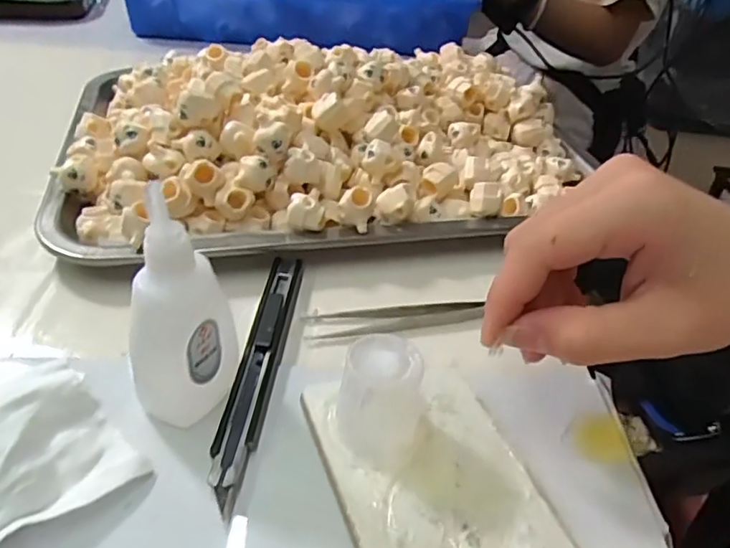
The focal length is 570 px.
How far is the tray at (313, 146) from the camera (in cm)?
38.4
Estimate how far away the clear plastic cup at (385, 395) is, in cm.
21.1
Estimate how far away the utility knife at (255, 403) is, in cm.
25.4
